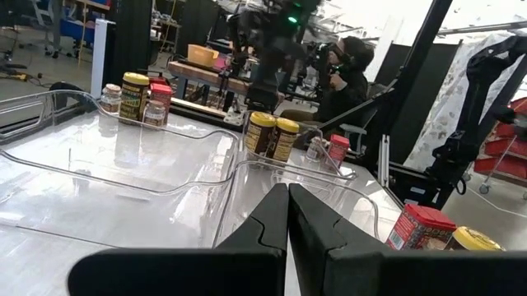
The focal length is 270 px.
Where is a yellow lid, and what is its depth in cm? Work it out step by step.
Position in the image: (264, 119)
Endpoints: (250, 116), (275, 121)
Span in pixels = sqrt((275 - 250)^2 + (121 - 116)^2) = 25 px
True span ≈ 5.0 cm
Depth = focal length * true span / span in pixels = 270 * 5.0 / 25 = 54.0 cm
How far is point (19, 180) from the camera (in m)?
0.336
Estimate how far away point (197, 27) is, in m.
3.211
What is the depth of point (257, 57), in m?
0.534
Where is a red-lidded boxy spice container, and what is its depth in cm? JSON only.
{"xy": [423, 223], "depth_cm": 37.2}
